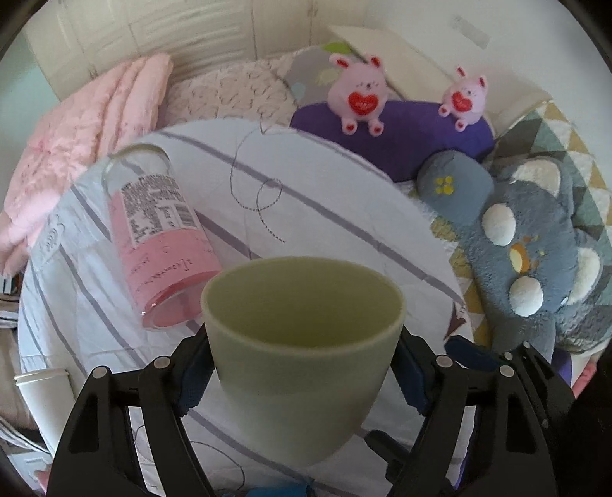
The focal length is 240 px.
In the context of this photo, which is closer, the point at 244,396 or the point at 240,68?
the point at 244,396

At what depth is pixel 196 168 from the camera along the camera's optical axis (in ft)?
0.663

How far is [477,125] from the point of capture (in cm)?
45.1

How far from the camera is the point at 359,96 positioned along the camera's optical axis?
14.13 inches

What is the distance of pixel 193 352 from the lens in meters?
0.078

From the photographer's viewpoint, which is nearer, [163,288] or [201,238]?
[163,288]

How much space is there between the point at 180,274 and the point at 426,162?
1.939ft

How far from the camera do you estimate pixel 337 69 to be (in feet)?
2.338

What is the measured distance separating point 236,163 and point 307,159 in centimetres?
6.6

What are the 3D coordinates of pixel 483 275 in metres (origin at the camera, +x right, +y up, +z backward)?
(0.444, -0.066, -0.471)

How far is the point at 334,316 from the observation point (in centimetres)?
11.1

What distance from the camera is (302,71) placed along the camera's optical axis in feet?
2.591

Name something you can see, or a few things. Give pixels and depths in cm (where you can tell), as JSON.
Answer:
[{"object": "striped cushion", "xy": [314, 197], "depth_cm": 19.3}, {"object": "pink quilt", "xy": [74, 151]}, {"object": "white paper cup", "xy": [39, 398]}, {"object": "pale green cup", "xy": [303, 356], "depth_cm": 5.8}, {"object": "purple pillow", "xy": [415, 139], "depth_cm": 46.0}, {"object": "pink-labelled glass tumbler", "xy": [159, 236]}]

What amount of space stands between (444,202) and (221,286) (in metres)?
0.584

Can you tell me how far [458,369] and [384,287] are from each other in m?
0.044

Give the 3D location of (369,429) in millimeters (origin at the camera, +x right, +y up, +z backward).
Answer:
(47, -131, -132)

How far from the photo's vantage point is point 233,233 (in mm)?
180

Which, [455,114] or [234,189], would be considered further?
[455,114]
